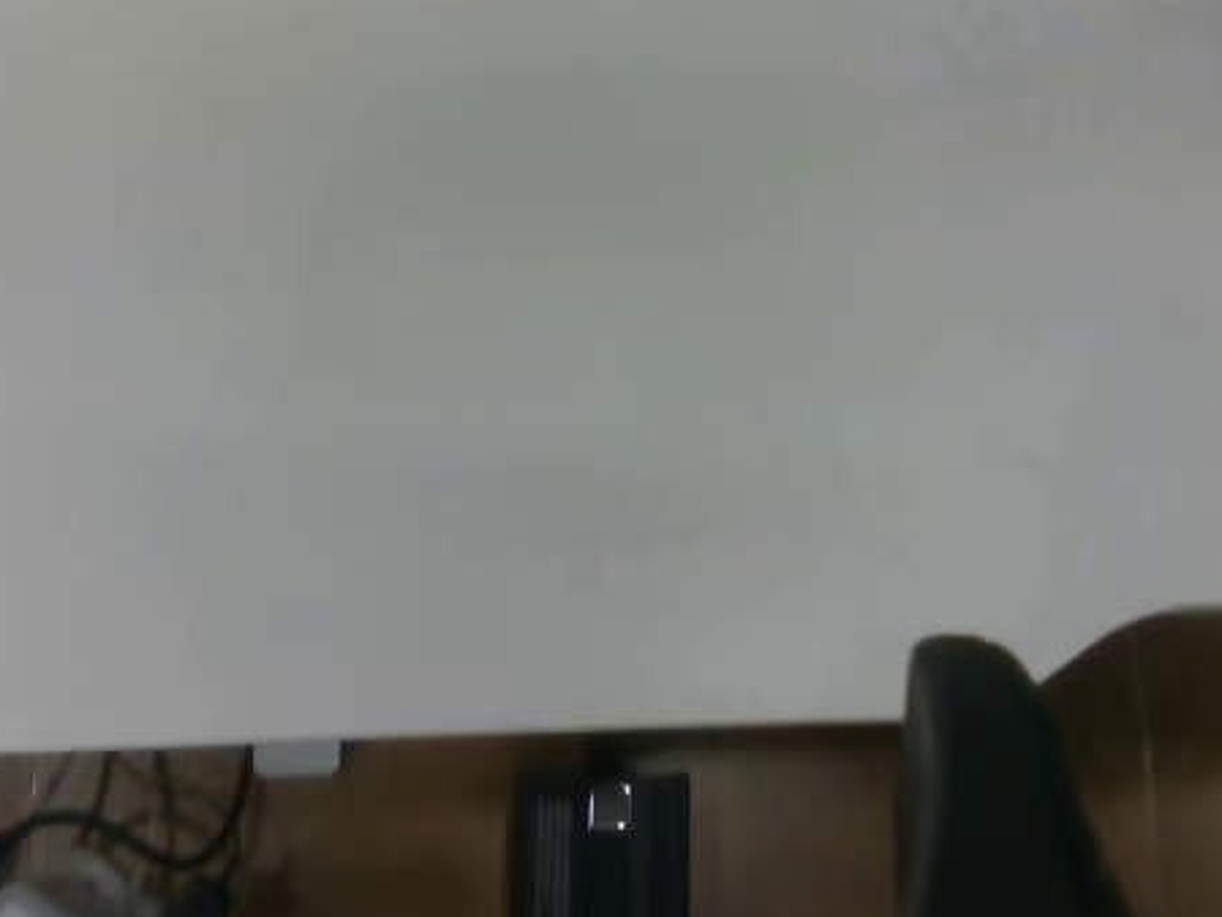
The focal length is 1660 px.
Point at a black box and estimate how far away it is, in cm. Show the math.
Position in the image: (600, 880)
Opposite edges: (513, 891), (689, 891)
Apparent span = 689 − 513 = 176 px
Real span ≈ 12.3 cm
Distance = focal length × real span / apparent span = 1660 × 12.3 / 176 = 116.0 cm
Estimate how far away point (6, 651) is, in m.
0.399
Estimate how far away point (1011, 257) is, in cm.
42.9
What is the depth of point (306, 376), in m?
0.417
